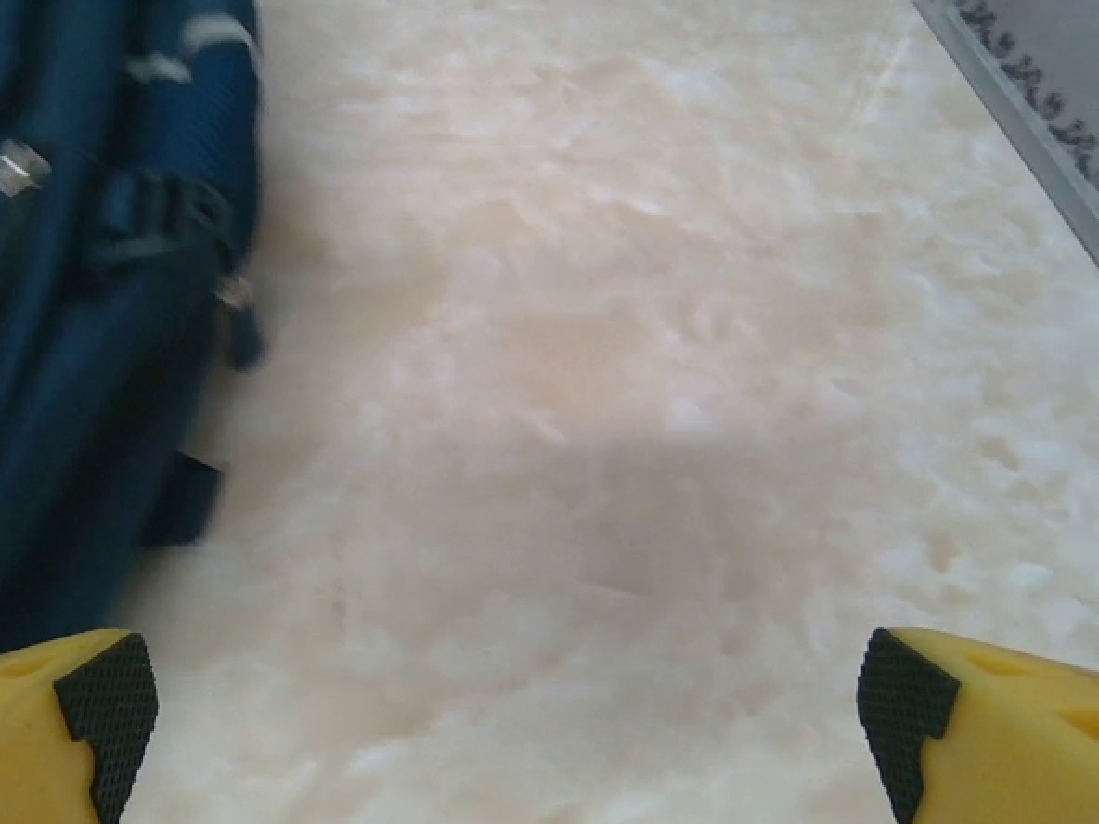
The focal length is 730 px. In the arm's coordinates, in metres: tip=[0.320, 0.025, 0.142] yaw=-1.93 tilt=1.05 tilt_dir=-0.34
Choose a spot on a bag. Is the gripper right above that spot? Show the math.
Bag: at (41, 273)
Where the gripper would land: (521, 786)
Error right in the picture ≈ -0.122 m
Error up in the picture ≈ 0.110 m
Picture right, in the arm's axes = (cos(yaw), sin(yaw)) = (cos(-1.93), sin(-1.93)) = (-0.352, -0.936)
Picture up, in the arm's axes = (-sin(yaw), cos(yaw)) = (0.936, -0.352)
Move = error right · picture right + error up · picture up = -0.122 · (-0.352, -0.936) + 0.110 · (0.936, -0.352) = (0.146, 0.075) m
New position = tip + move = (0.320, 0.025) + (0.146, 0.075) = (0.466, 0.100) m
Distance to move = √(0.146² + 0.075²) = 0.164 m
Lined up (within 0.02 m)? 0.164 ≥ 0.02, so no
